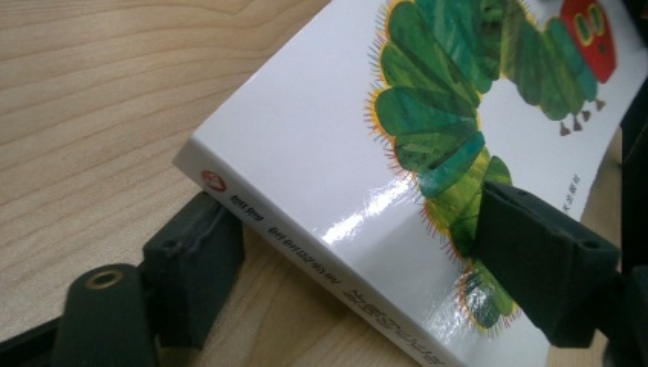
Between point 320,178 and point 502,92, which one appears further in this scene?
point 502,92

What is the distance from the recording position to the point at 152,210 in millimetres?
100

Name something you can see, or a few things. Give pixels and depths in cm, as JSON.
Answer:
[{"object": "book", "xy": [329, 138], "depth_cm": 8.1}]

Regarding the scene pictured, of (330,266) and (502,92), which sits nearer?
(330,266)

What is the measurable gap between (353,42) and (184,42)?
0.280 feet

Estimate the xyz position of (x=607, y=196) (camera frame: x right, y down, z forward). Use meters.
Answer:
(0.220, 0.010, 0.256)

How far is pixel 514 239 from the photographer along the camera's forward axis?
0.261 ft

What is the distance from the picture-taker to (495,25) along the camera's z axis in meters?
0.129

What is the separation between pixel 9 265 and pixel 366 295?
3.39 inches

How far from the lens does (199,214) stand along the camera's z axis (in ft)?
0.236

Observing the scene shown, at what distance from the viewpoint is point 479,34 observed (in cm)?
12.1

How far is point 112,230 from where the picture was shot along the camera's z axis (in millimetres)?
92

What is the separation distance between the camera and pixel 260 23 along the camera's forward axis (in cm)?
16.8

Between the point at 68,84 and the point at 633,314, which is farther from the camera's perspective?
the point at 68,84

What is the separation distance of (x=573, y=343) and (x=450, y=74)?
7.9 centimetres

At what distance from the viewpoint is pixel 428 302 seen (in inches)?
3.33

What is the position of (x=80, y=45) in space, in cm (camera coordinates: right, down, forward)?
(-8.6, -4.9, 11.6)

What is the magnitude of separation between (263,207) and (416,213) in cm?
4.1
